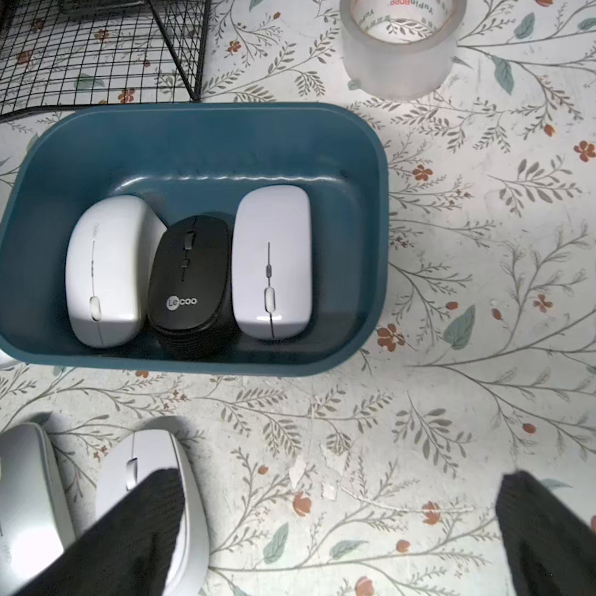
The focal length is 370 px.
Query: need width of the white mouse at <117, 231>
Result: About 5.9 cm
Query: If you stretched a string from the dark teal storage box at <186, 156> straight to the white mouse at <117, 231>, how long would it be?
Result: About 7.4 cm
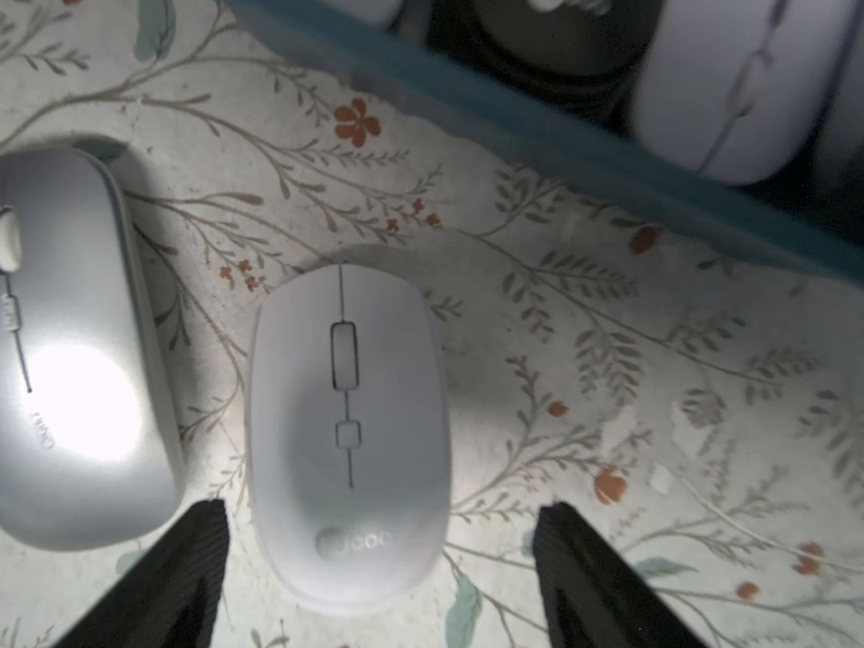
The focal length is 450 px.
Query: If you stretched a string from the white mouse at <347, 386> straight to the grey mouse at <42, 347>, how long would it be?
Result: About 7.9 cm
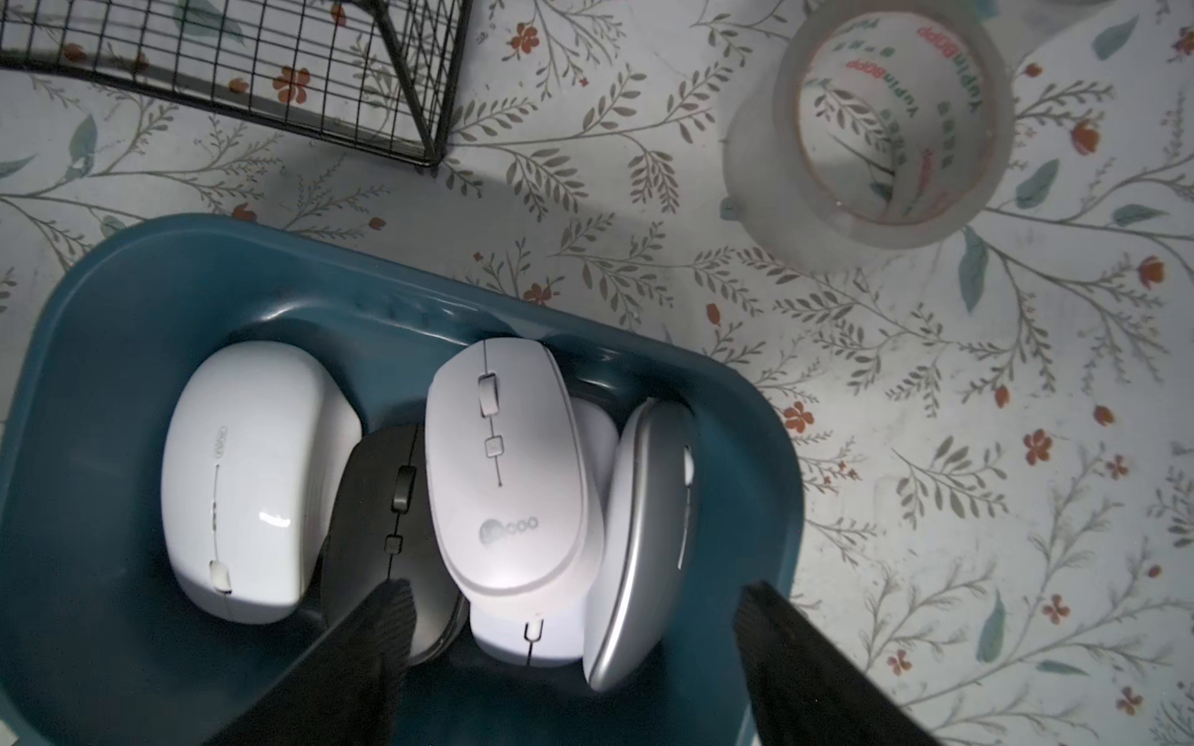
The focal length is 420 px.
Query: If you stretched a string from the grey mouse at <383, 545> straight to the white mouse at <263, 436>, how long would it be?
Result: About 5.9 cm
